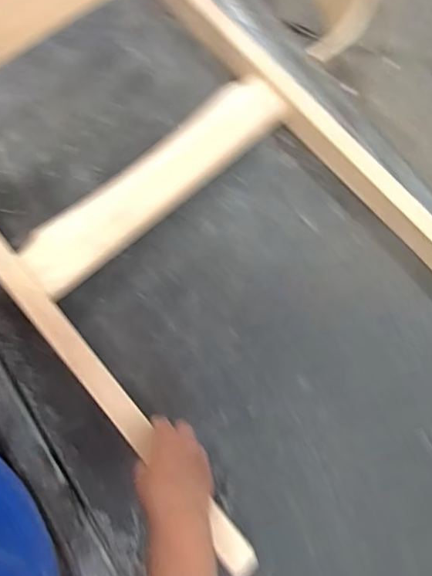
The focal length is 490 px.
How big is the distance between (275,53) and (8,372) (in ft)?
2.09

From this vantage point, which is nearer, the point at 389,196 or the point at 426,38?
the point at 389,196

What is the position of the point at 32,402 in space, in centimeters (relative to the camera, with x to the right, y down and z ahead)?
(-24.0, 14.4, 64.6)

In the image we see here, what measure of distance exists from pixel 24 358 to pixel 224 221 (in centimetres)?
33.4

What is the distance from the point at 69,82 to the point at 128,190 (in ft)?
0.73

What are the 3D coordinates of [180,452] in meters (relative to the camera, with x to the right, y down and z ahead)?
(-0.041, 0.163, 0.550)

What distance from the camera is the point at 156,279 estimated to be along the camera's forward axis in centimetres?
68.9

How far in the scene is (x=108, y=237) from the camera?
24.50 inches

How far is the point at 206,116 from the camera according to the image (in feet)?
2.27

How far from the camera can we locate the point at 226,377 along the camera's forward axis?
695 millimetres

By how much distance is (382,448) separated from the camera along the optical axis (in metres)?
0.70

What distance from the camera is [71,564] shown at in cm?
63.1

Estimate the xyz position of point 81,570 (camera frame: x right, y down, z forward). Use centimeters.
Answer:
(-16.4, 32.2, 63.5)

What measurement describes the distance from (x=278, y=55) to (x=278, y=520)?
66.7 centimetres

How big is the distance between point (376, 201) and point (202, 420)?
390 millimetres

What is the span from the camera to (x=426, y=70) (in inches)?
65.01

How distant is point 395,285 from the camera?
2.398ft

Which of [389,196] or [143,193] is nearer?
[143,193]

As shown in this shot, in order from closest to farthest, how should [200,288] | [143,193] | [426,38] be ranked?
[143,193]
[200,288]
[426,38]

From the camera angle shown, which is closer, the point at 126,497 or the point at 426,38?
the point at 126,497

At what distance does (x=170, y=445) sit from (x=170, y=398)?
118mm

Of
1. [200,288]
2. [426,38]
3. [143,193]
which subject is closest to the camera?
[143,193]

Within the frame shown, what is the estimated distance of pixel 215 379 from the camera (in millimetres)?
692
